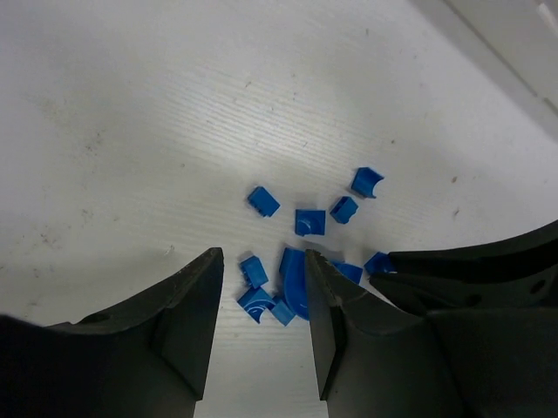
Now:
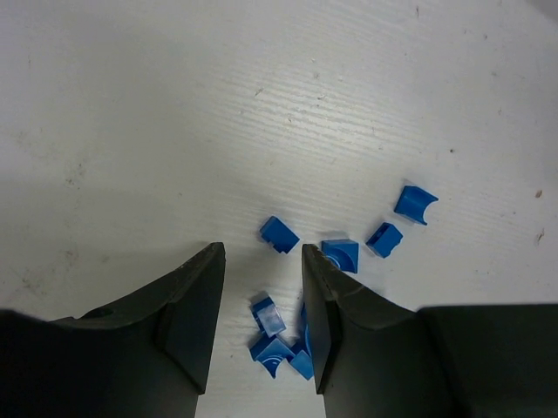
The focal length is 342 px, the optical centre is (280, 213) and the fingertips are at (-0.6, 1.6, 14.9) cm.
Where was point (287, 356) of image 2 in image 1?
[269, 305]
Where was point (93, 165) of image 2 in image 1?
[110, 134]
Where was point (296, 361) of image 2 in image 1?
[277, 309]
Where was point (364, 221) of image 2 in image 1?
[328, 194]
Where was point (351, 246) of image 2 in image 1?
[320, 213]
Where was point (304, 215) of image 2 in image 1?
[282, 187]
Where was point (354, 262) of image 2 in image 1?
[322, 226]
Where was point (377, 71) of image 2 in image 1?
[338, 76]
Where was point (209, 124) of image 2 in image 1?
[208, 108]
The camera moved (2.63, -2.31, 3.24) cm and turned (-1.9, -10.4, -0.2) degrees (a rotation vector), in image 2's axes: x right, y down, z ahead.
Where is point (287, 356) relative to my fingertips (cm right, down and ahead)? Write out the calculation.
In image 1: (269, 305)
Lens distortion: small
With the camera's turn undone = (269, 305) rotated by (1.9, 10.4, 0.2) degrees = (331, 294)
Parallax in y = 294 − 356 = -62 px
Pixels from centre = 294 − 213 = 81 px
Depth = (focal length × move down − pixels from centre × move ahead) / parallax = (342 × (-2.31) − 81 × 3.24) / (-62) = (-790.02 − 262.44) / (-62) = -1052.46 / (-62) = 17.0 cm
Right of the camera = (x − centre x) × depth / focal length = (287 − 280) × 17.0 / 342 = 0.3 cm
Down from the camera = (y − centre y) × depth / focal length = (356 − 213) × 17.0 / 342 = 7.1 cm
Offset = (right, down, depth) − fingertips = (0.3, 7.1, 17.0) − (-0.6, 1.6, 14.9) = (0.9, 5.5, 2.1) cm
Between the fingers? no
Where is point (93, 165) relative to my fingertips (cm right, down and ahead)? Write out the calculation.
In image 1: (110, 134)
Lens distortion: small
With the camera's turn undone = (110, 134) rotated by (1.9, 10.4, 0.2) degrees = (181, 127)
Parallax in x = 181 − 93 = 88 px
Pixels from centre = 181 − 280 = -99 px
Depth = (focal length × move right − pixels from centre × move ahead) / parallax = (342 × 2.63 − (-99) × 3.24) / 88 = (899.46 − (-320.76)) / 88 = 1220.22 / 88 = 13.9 cm
Right of the camera = (x − centre x) × depth / focal length = (93 − 280) × 13.9 / 342 = -7.6 cm
Down from the camera = (y − centre y) × depth / focal length = (165 − 213) × 13.9 / 342 = -2.0 cm
Offset = (right, down, depth) − fingertips = (-7.6, -2.0, 13.9) − (-0.6, 1.6, 14.9) = (-7.0, -3.6, -1.0) cm
Between the fingers? no
